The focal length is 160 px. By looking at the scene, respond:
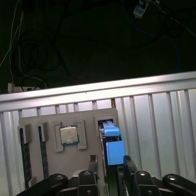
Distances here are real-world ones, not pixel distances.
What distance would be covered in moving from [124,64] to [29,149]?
99.2cm

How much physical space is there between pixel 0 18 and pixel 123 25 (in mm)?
919

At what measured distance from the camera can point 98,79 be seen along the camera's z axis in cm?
118.8

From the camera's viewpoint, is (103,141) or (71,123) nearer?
(103,141)

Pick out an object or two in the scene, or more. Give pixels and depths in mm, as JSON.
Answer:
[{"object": "disk", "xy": [113, 146], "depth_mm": 183}]

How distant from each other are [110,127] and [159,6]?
1.317 metres

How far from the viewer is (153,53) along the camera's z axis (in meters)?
1.196

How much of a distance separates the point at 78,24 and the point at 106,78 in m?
0.449

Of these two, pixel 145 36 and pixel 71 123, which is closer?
pixel 71 123

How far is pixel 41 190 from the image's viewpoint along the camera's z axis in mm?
91

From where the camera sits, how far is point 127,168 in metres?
0.127

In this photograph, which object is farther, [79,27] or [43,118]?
[79,27]

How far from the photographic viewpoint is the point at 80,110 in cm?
34.2

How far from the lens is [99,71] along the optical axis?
1.190 meters

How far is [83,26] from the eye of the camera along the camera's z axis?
119.8 centimetres

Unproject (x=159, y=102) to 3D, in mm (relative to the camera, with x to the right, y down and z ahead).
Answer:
(131, 10, 343)

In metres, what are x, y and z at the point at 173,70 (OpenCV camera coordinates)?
(0.563, -0.206, 1.192)

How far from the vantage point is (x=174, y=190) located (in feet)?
0.320
